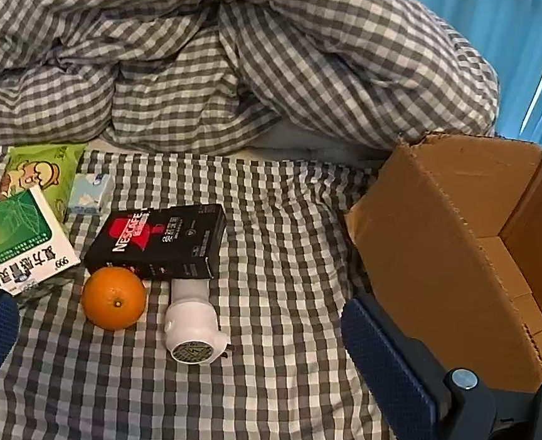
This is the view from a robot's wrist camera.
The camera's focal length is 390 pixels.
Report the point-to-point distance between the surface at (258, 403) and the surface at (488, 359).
About 18 cm
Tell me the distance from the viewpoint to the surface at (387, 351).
About 9 cm
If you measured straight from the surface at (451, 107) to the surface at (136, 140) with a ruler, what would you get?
About 37 cm
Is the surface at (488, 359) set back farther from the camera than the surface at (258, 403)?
Nope
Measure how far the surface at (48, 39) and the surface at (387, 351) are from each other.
About 46 cm
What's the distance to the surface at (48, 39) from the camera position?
About 36 cm
